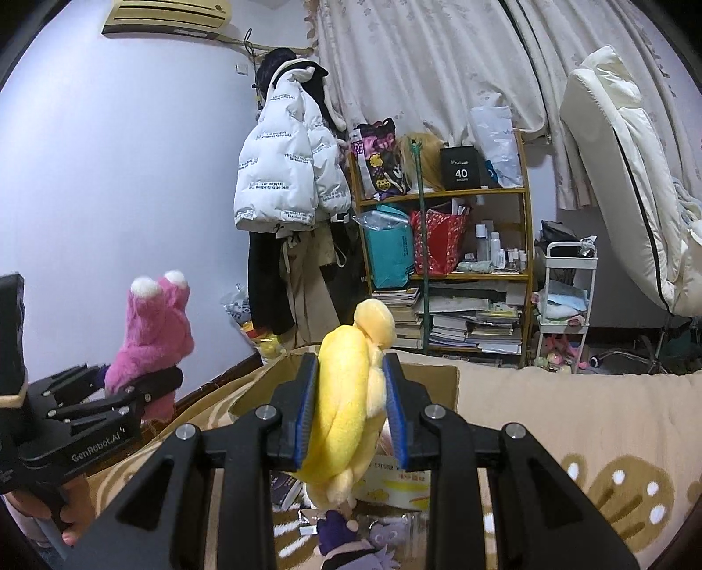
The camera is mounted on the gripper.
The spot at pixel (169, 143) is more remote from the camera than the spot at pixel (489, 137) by 4.7 inches.
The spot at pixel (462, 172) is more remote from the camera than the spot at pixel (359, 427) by 30.5 inches.
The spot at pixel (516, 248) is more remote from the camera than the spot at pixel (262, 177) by 6.1 inches.
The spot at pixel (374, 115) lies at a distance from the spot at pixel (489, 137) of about 22.6 inches.
